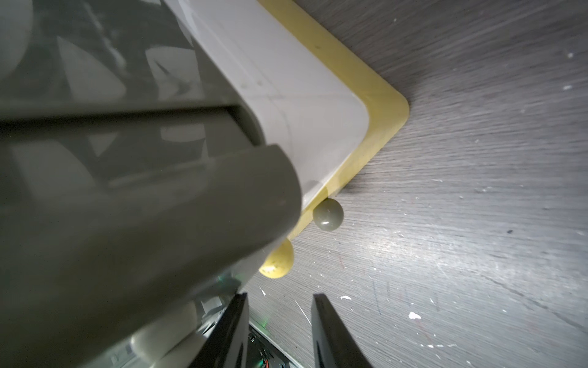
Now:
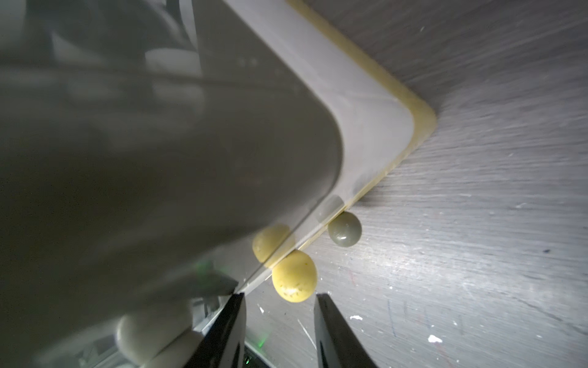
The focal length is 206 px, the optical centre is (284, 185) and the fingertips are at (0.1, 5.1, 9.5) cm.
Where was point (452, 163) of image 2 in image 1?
[425, 150]
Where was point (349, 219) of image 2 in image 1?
[331, 204]
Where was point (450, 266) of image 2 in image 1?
[425, 247]
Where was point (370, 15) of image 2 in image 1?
[347, 7]
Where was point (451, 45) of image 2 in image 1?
[421, 36]
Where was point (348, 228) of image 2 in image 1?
[329, 213]
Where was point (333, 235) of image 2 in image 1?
[317, 220]
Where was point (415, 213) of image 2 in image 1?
[394, 198]
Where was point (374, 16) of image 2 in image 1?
[351, 8]
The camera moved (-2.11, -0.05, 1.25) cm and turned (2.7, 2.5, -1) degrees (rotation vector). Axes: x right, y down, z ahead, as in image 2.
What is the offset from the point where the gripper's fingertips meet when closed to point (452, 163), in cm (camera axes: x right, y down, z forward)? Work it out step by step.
In image 1: (425, 150)
Lens distortion: small
With the camera's turn undone = (425, 150) rotated by (-2.7, -2.5, 1) degrees = (412, 163)
Disparity in x = 412 − 452 = -40 px
Pixels from centre = 412 − 284 = 128 px
Depth = (focal length × move right − pixels from centre × move ahead) / disparity = (206 × (-2.11) − 128 × 1.25) / (-40) = (-434.66 − 160) / (-40) = -594.66 / (-40) = 14.9 cm
Right of the camera = (x − centre x) × depth / focal length = (452 − 284) × 14.9 / 206 = 12.2 cm
Down from the camera = (y − centre y) × depth / focal length = (163 − 185) × 14.9 / 206 = -1.6 cm
From the fingertips = (right, down, depth) − fingertips = (12.2, -1.6, 14.9) − (0.1, 5.1, 9.5) = (12.1, -6.7, 5.4) cm
Between the fingers? no
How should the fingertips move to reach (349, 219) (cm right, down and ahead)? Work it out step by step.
In image 1: (331, 204)
Lens distortion: small
With the camera's turn undone = (331, 204) rotated by (-2.7, -2.5, 1) degrees = (321, 214)
Disparity in x = 321 − 349 = -28 px
Pixels from centre = 321 − 284 = 37 px
Depth = (focal length × move right − pixels from centre × move ahead) / disparity = (206 × (-2.11) − 37 × 1.25) / (-28) = (-434.66 − 46.25) / (-28) = -480.91 / (-28) = 17.2 cm
Right of the camera ≈ 5.5 cm
Down from the camera ≈ 2.7 cm
From the fingertips = (right, down, depth) − fingertips = (5.5, 2.7, 17.2) − (0.1, 5.1, 9.5) = (5.4, -2.4, 7.7) cm
Between the fingers? no
